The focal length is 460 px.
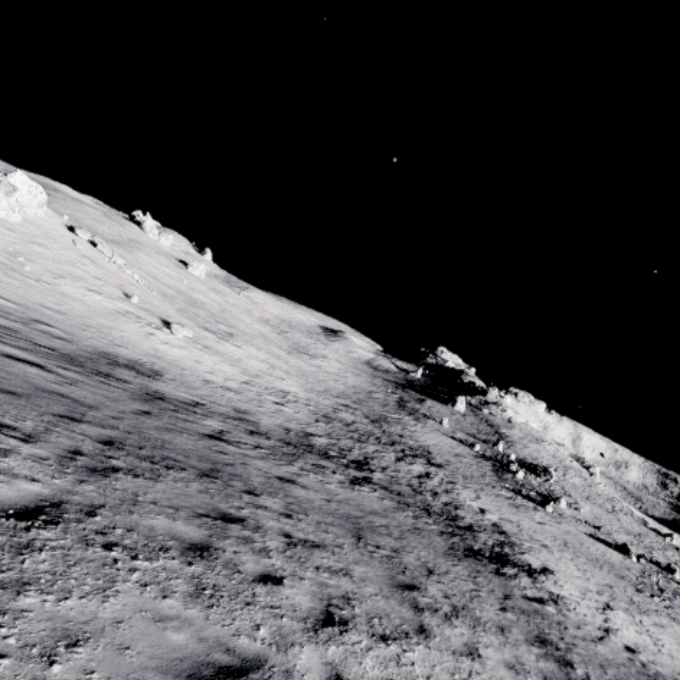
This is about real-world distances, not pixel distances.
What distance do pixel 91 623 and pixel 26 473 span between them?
3184mm

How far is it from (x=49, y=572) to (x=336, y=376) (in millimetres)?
66841

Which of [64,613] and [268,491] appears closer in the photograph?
[64,613]

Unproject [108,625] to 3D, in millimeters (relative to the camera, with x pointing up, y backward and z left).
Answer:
(-2717, -4296, 2155)

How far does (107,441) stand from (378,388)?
6727cm

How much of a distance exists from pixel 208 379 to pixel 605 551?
3198 cm

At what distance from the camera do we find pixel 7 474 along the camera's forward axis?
20.7ft

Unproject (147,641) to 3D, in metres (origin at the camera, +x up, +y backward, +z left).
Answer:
(-2.90, -4.31, 1.82)

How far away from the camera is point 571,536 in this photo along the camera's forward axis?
32.1 metres

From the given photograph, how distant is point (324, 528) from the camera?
1084 cm

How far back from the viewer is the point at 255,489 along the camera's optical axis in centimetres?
1138

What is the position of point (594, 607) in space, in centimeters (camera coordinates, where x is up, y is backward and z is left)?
(-1082, -1672, -1025)

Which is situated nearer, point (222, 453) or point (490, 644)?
point (490, 644)

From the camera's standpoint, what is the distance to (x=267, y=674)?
181 inches

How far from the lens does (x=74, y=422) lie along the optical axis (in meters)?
9.83

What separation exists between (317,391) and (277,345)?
73.5 ft

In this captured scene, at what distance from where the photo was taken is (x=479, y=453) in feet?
190

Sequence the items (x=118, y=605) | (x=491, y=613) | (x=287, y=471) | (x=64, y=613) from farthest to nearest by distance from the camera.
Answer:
1. (x=287, y=471)
2. (x=491, y=613)
3. (x=118, y=605)
4. (x=64, y=613)

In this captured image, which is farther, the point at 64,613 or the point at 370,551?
the point at 370,551

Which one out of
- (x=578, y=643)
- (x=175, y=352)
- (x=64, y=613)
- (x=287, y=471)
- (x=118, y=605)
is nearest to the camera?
(x=64, y=613)

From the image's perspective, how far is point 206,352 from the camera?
3563cm

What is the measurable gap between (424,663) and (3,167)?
285 ft

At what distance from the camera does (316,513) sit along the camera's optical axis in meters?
11.7
